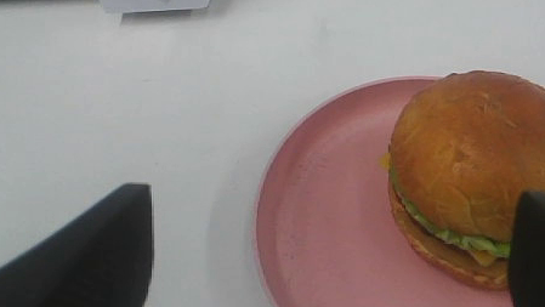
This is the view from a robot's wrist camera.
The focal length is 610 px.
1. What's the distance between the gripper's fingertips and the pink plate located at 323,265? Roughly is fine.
Looks like 26 cm.
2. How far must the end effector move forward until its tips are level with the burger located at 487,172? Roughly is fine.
The burger located at 487,172 is 16 cm ahead.
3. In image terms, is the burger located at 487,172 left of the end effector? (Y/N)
N
